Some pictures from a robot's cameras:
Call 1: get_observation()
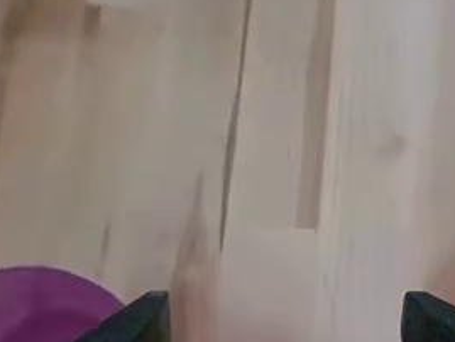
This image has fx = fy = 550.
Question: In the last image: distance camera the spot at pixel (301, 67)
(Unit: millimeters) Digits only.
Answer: 279

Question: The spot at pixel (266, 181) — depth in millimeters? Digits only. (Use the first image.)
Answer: 262

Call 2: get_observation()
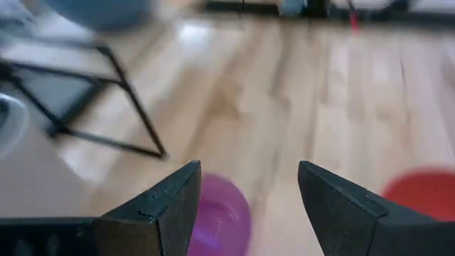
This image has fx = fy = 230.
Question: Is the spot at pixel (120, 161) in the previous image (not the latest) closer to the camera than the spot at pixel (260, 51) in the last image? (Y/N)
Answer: Y

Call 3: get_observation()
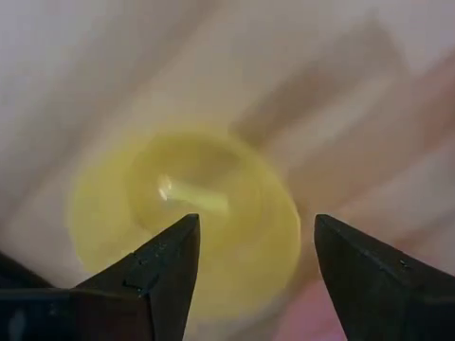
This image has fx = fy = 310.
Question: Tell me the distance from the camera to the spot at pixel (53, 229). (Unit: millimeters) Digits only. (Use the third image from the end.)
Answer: 264

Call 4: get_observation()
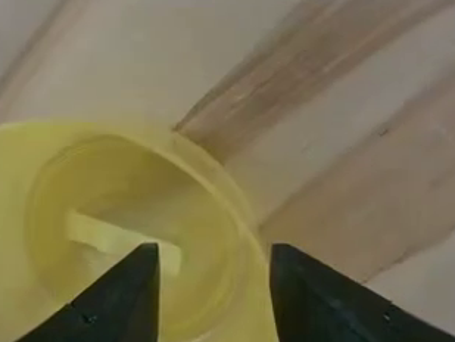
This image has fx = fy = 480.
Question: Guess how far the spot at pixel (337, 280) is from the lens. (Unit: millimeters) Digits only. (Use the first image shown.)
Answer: 246

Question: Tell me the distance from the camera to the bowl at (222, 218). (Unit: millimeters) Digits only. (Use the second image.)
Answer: 278

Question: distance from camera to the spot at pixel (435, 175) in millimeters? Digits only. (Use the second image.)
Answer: 222

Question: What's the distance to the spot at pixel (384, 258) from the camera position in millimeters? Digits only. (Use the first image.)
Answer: 247

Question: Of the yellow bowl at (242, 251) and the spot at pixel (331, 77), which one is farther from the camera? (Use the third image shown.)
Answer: yellow bowl at (242, 251)

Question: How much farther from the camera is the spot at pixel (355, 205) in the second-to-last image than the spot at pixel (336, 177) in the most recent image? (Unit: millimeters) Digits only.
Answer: 33

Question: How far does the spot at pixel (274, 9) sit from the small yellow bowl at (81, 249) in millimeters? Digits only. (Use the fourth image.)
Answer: 109

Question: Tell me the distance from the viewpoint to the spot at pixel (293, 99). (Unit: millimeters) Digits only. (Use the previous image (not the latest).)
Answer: 170

